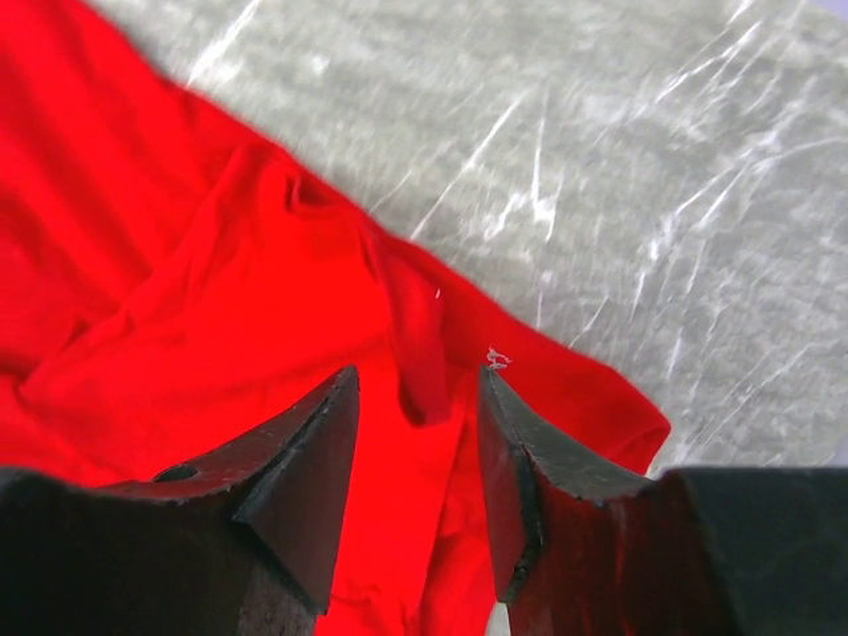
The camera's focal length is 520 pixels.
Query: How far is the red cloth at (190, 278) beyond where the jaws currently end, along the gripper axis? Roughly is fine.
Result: approximately 7 cm
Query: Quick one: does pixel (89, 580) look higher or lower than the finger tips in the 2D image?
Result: lower
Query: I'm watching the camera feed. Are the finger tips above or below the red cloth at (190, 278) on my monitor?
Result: below
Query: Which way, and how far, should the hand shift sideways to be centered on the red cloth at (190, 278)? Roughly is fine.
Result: 10 cm to the left
